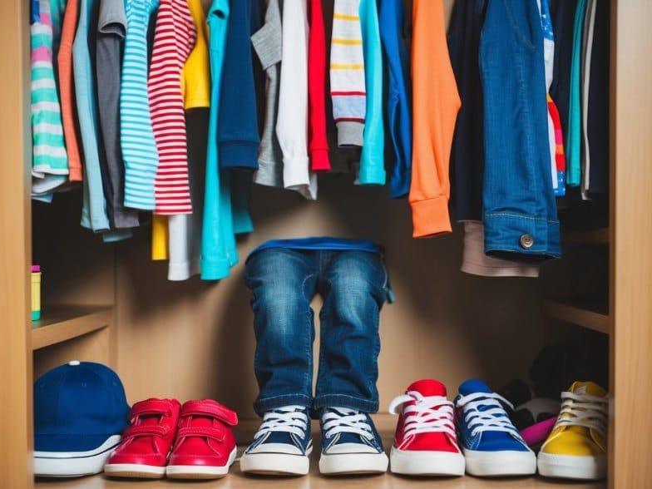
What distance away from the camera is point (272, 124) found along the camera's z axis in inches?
47.4

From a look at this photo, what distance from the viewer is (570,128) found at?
1.14 m

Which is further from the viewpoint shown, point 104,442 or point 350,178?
point 350,178

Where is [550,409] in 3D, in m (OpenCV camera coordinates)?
(0.46, 0.34, 1.30)

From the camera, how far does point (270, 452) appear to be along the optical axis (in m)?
1.02

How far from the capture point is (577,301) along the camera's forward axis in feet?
4.54

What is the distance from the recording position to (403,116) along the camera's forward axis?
1.19m

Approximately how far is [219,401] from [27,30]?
0.92m

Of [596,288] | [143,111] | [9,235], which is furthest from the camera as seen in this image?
[596,288]

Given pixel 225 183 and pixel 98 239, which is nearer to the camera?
pixel 225 183

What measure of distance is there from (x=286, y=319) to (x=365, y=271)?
19cm

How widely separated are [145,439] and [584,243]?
0.97 metres

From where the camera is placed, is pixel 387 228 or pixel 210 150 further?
pixel 387 228

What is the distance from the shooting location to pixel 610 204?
1.01 metres

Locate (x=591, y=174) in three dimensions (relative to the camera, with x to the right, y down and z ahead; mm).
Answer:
(467, -123, 1118)

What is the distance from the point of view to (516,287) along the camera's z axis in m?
1.55

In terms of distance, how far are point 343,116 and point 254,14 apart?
0.30m

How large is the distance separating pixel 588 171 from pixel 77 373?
98 cm

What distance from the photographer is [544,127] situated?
1091mm

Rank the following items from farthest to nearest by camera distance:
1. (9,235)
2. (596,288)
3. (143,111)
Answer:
(596,288)
(143,111)
(9,235)

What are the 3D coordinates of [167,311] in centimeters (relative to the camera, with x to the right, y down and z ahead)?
(-38, 16, 155)

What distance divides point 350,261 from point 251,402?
47 cm

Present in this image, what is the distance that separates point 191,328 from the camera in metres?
1.55
